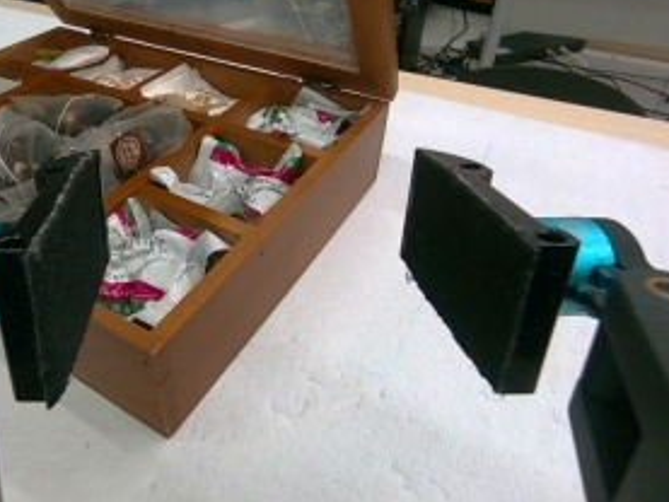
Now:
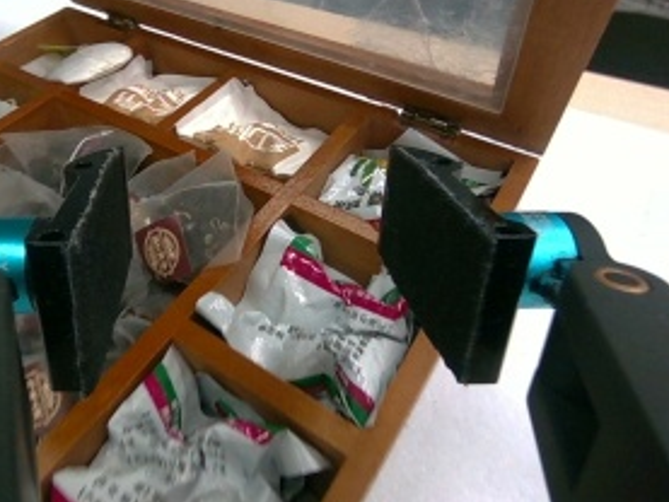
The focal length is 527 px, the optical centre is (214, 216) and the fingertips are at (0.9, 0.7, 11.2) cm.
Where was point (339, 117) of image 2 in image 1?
[256, 85]
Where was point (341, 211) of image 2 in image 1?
[253, 131]
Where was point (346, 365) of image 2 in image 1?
[247, 200]
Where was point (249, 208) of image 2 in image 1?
[190, 128]
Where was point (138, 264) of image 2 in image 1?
[111, 164]
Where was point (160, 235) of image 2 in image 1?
[128, 141]
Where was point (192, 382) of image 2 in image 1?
[146, 218]
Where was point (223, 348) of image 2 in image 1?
[167, 194]
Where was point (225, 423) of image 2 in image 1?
[168, 230]
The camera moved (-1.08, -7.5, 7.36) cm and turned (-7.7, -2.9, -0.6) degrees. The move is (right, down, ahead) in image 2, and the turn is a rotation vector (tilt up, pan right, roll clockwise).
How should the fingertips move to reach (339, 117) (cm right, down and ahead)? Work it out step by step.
Match in image 1: (256, 85)
Lens distortion: small
With the camera's turn undone = (256, 85) rotated by (7.7, 2.9, 0.6) degrees = (287, 6)
Shift in y = 6 − 117 = -111 px
Pixels from centre = 6 − 216 = -210 px
Depth = (focal length × move down − pixels from centre × move ahead) / shift = (527 × (-7.5) − (-210) × 7.36) / (-111) = (-3952.5 − (-1545.6)) / (-111) = -2406.9 / (-111) = 21.7 cm
Right of the camera = (x − centre x) × depth / focal length = (339 − 214) × 21.7 / 527 = 5.1 cm
Down from the camera = (y − centre y) × depth / focal length = (117 − 216) × 21.7 / 527 = -4.1 cm
From the fingertips = (right, down, depth) − fingertips = (5.1, -4.1, 21.7) − (0.9, 0.7, 11.2) = (4.2, -4.8, 10.5) cm
Is that point where the fingertips would close? no
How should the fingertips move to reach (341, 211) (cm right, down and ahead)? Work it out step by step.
Match in image 1: (253, 131)
Lens distortion: small
With the camera's turn undone = (253, 131) rotated by (7.7, 2.9, 0.6) degrees = (283, 56)
Shift in y = 56 − 211 = -155 px
Pixels from centre = 56 − 216 = -160 px
Depth = (focal length × move down − pixels from centre × move ahead) / shift = (527 × (-7.5) − (-160) × 7.36) / (-155) = (-3952.5 − (-1177.6)) / (-155) = -2774.9 / (-155) = 17.9 cm
Right of the camera = (x − centre x) × depth / focal length = (341 − 214) × 17.9 / 527 = 4.3 cm
Down from the camera = (y − centre y) × depth / focal length = (211 − 216) × 17.9 / 527 = -0.2 cm
From the fingertips = (right, down, depth) − fingertips = (4.3, -0.2, 17.9) − (0.9, 0.7, 11.2) = (3.4, -0.9, 6.7) cm
Is that point where the fingertips would close? no
